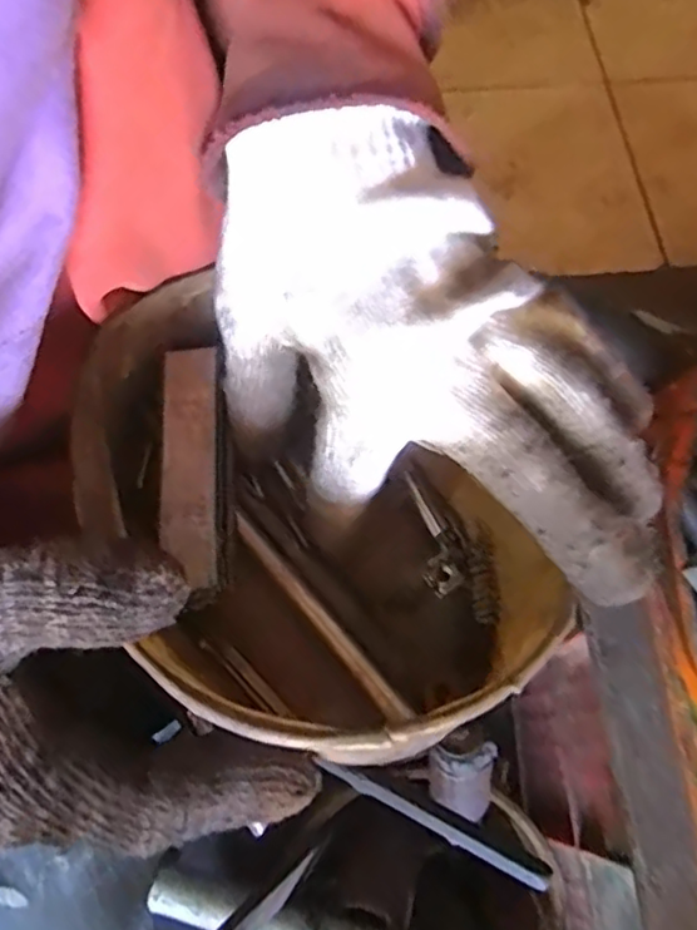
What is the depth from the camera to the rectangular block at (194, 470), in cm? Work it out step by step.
Edge pixels: (203, 346), (196, 592)
Real span parallel to the image plane ≈ 9.2 cm
Span in pixels = √((203 - 196)² + (592 - 346)²) = 246 px
Focal length ≈ 740 px
Distance from the camera = focal length × real span / span in pixels = 740 × 9.2 / 246 = 27.7 cm
